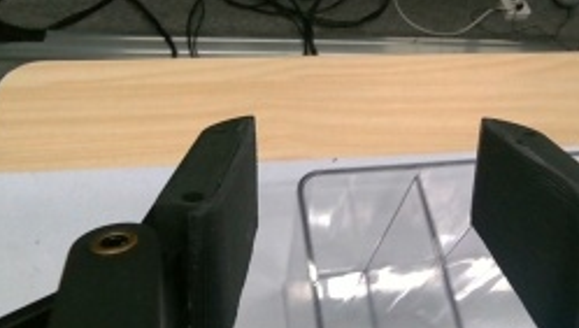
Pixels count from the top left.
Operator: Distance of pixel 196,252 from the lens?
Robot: 8 cm
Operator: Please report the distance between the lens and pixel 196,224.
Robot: 8 cm
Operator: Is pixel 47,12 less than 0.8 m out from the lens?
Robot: no
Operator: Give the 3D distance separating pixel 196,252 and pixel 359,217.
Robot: 12 cm
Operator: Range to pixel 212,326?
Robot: 8 cm
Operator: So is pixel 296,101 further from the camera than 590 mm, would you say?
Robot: no
